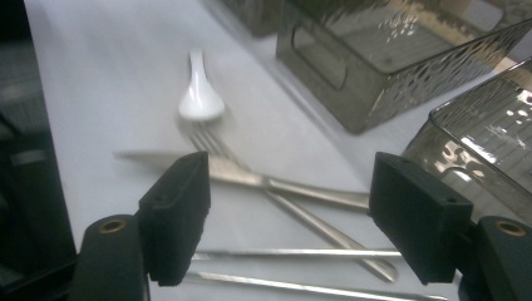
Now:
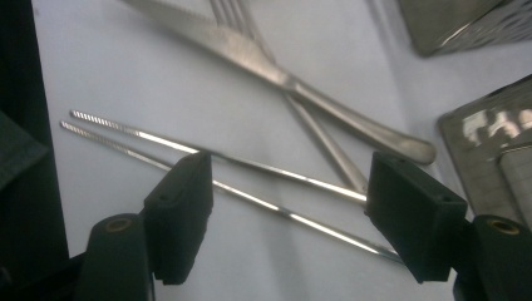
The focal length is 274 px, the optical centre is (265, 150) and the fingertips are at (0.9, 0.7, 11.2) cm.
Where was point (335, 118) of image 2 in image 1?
[308, 197]
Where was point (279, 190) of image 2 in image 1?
[283, 268]
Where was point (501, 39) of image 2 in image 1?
[404, 108]
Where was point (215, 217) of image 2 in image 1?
out of view
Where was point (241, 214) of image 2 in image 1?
[259, 300]
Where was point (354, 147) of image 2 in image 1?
[331, 215]
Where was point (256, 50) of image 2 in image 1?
[233, 165]
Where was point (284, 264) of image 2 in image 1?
out of view
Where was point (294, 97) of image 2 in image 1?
[272, 191]
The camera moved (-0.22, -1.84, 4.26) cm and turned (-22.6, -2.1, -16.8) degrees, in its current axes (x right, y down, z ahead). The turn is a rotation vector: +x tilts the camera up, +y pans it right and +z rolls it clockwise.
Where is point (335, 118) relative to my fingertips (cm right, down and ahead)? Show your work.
In image 1: (308, 197)
Lens distortion: small
With the camera's turn undone = (308, 197) rotated by (22.6, 2.1, 16.8) degrees = (319, 101)
Disparity in y = 101 − 118 = -17 px
Pixels from centre = 101 − 150 = -49 px
Depth = (focal length × move down − pixels from centre × move ahead) ÷ disparity = (274 × (-1.84) − (-49) × 4.26) ÷ (-17) = (-504.16 − (-208.74)) ÷ (-17) = -295.42 ÷ (-17) = 17.4 cm
Right of the camera = (x − centre x) × depth ÷ focal length = (335 − 265) × 17.4 ÷ 274 = 4.4 cm
Down from the camera = (y − centre y) × depth ÷ focal length = (118 − 150) × 17.4 ÷ 274 = -2.0 cm
Offset = (right, down, depth) − fingertips = (4.4, -2.0, 17.4) − (0.9, 0.7, 11.2) = (3.5, -2.7, 6.2) cm
If I closed now, would that point be between the fingertips? no
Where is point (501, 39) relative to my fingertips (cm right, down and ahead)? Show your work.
In image 1: (404, 108)
Lens distortion: small
With the camera's turn undone = (404, 108) rotated by (22.6, 2.1, 16.8) degrees = (459, 37)
Disparity in x = 459 − 501 = -42 px
Pixels from centre = 459 − 265 = 194 px
Depth = (focal length × move right − pixels from centre × move ahead) ÷ disparity = (274 × (-0.22) − 194 × 4.26) ÷ (-42) = (-60.28 − 826.44) ÷ (-42) = -886.72 ÷ (-42) = 21.1 cm
Right of the camera = (x − centre x) × depth ÷ focal length = (501 − 265) × 21.1 ÷ 274 = 18.2 cm
Down from the camera = (y − centre y) × depth ÷ focal length = (39 − 150) × 21.1 ÷ 274 = -8.5 cm
Offset = (right, down, depth) − fingertips = (18.2, -8.5, 21.1) − (0.9, 0.7, 11.2) = (17.3, -9.2, 9.9) cm
If I closed now, would that point be between the fingertips? no
